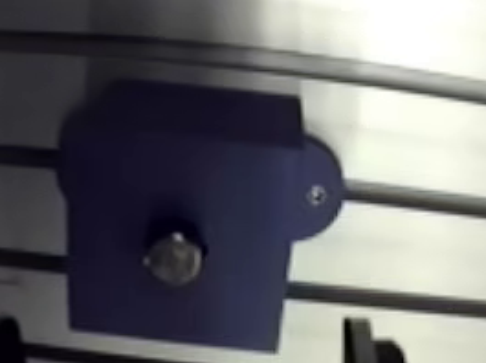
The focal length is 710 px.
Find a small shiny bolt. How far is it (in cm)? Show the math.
Location: (173, 255)
Edges: (153, 244), (197, 275)
Apparent size = √((197 − 153)² + (275 − 244)²) = 54 px
True size ≈ 1.7 cm
Distance = focal length × true size / apparent size = 710 × 1.7 / 54 = 22.4 cm
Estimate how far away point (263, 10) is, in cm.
25.8
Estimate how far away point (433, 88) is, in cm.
28.0
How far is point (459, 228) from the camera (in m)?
0.302
